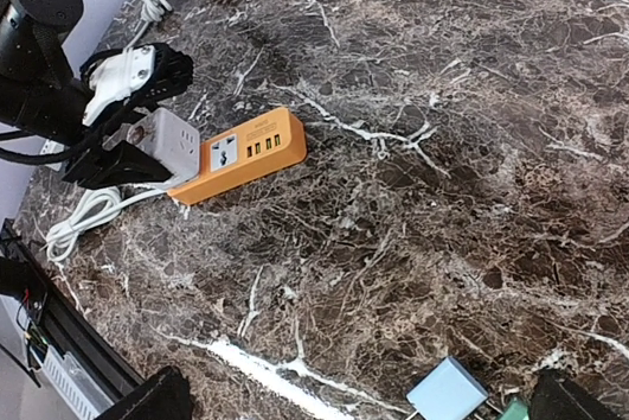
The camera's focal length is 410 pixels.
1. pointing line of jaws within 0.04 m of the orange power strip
no
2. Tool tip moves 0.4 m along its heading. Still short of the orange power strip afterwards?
no
